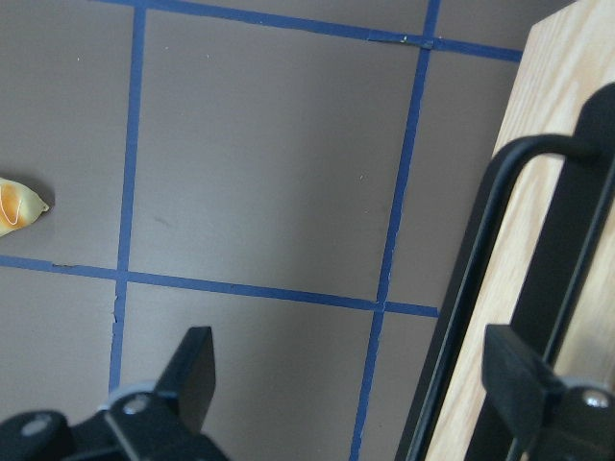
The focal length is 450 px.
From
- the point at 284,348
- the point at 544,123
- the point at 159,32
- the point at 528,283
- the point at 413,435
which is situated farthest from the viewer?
the point at 284,348

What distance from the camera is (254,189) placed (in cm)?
40.0

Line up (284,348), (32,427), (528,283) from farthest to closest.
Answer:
(284,348) > (528,283) > (32,427)

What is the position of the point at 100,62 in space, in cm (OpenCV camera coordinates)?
(-18.2, -14.1, 37.9)

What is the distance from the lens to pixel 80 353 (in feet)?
1.39

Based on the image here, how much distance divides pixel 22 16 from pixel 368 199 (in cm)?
32.9

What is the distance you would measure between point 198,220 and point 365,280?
0.531 ft

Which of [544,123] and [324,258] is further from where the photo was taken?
[324,258]

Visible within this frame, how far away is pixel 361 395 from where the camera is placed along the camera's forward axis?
435 millimetres

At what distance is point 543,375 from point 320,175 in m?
0.30

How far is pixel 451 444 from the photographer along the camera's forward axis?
22.7cm

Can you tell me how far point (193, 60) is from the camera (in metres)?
0.38

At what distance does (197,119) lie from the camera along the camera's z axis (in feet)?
1.27

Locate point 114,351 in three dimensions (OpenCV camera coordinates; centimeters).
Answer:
(-18.9, 11.6, 42.3)

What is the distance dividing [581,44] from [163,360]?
40.6 cm

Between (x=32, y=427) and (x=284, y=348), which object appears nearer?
(x=32, y=427)

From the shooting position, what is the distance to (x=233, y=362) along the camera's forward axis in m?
0.43

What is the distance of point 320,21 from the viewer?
37.6 centimetres

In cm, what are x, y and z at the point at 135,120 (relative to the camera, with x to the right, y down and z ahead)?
(-15.6, -9.4, 38.8)

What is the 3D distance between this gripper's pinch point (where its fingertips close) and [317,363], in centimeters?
28.4

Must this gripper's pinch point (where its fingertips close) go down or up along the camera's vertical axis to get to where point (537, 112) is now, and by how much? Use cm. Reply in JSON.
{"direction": "up", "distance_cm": 10.6}

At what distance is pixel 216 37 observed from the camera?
0.38 meters

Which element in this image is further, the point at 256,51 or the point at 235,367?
the point at 235,367

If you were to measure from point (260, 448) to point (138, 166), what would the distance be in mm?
293

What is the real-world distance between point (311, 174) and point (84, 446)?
0.32 m

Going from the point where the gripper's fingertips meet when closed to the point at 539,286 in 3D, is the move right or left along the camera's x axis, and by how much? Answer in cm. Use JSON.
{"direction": "right", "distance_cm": 7.6}

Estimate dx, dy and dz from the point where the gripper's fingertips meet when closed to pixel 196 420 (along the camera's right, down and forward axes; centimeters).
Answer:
(-4.5, 1.5, -3.4)
